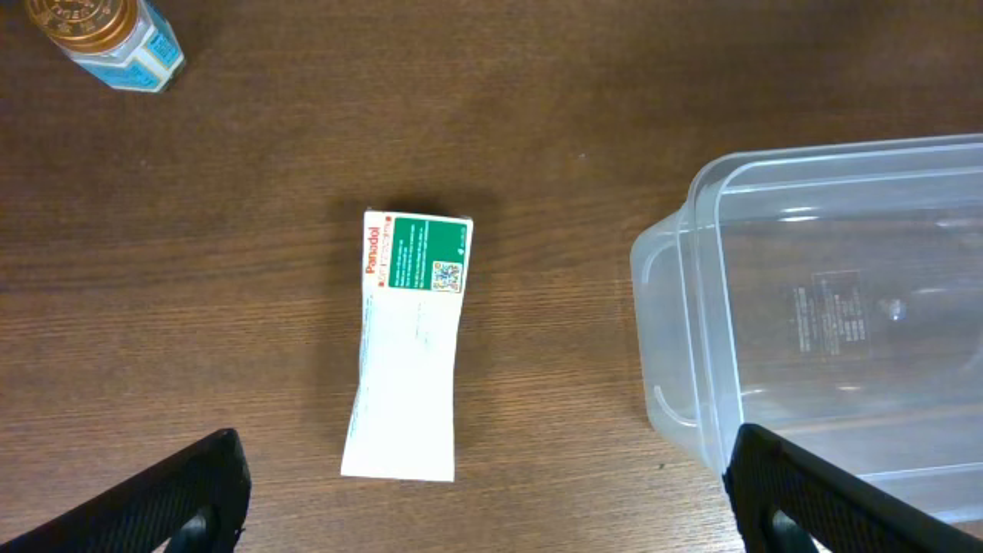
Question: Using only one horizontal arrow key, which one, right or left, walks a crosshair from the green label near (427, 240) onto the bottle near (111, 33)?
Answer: left

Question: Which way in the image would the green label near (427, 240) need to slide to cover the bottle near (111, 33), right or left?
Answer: left

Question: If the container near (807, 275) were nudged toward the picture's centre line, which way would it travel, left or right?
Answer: left

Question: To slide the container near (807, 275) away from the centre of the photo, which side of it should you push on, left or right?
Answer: left

